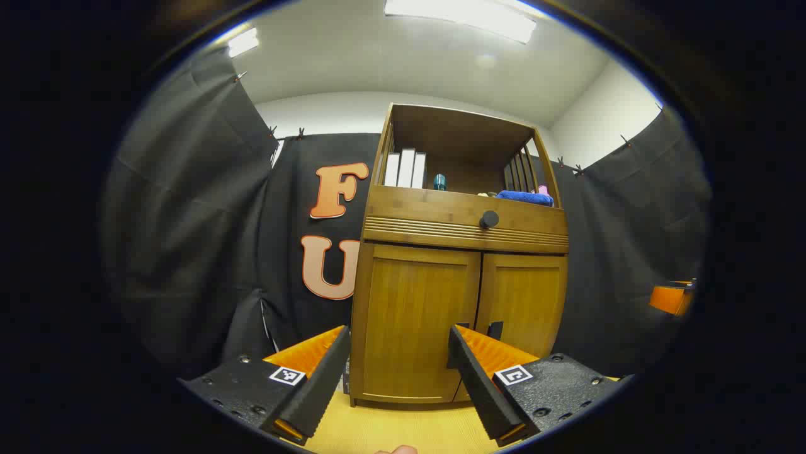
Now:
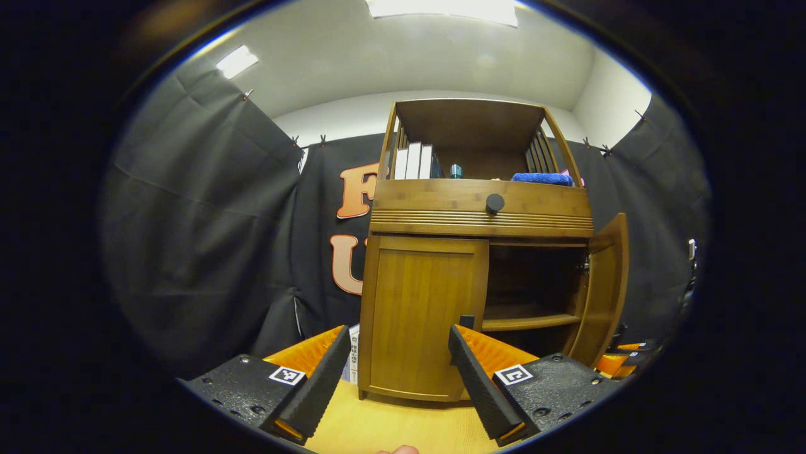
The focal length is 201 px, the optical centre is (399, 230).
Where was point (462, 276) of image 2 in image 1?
[455, 286]
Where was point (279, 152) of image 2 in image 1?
[255, 142]
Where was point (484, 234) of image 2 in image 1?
[477, 247]
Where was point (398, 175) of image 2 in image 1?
[388, 181]
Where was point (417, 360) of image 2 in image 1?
[410, 366]
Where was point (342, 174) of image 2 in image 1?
[319, 171]
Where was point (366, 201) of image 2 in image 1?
[343, 202]
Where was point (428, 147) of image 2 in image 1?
[421, 156]
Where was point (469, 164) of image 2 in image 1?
[452, 175]
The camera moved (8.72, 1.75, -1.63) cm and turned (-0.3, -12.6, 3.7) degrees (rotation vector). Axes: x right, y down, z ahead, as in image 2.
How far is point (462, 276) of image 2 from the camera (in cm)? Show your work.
In image 1: (455, 286)
Lens distortion: too large to triangulate
Depth ≈ 39.5 cm
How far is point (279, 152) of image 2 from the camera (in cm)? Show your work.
In image 1: (255, 142)
Lens distortion: too large to triangulate
Depth ≈ 93.8 cm
